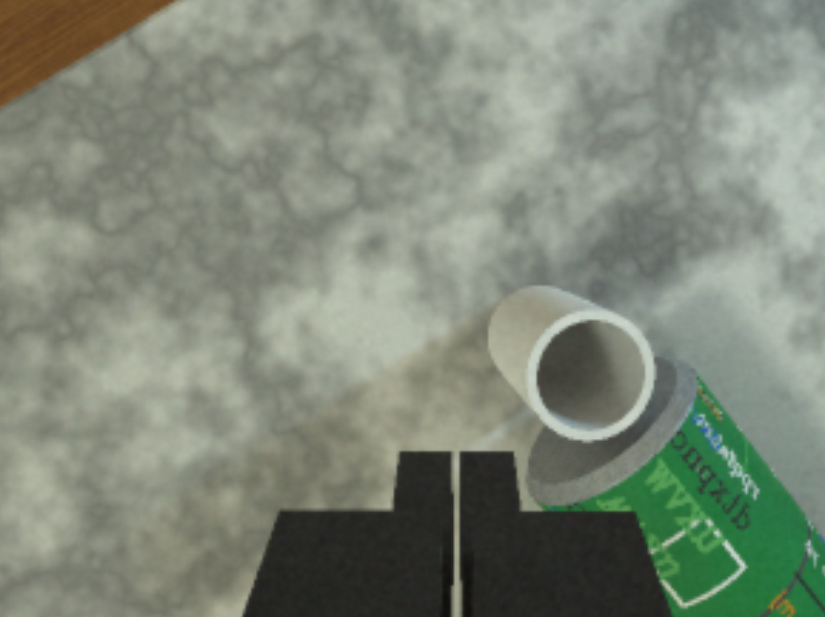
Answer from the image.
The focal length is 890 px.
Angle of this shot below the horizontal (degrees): 79
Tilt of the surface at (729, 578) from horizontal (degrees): 4
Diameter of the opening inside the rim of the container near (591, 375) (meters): 0.03
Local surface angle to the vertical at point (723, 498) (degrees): 70
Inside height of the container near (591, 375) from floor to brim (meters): 0.05
